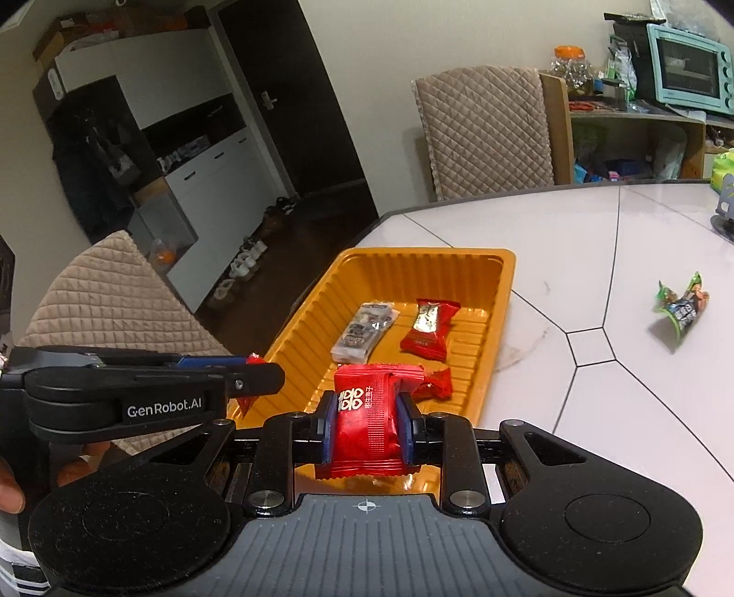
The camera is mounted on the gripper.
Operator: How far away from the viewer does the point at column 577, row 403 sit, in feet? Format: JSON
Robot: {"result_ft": 0.9}
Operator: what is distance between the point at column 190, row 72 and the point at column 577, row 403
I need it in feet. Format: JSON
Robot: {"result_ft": 9.8}
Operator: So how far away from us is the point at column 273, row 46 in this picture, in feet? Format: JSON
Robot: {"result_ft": 7.1}
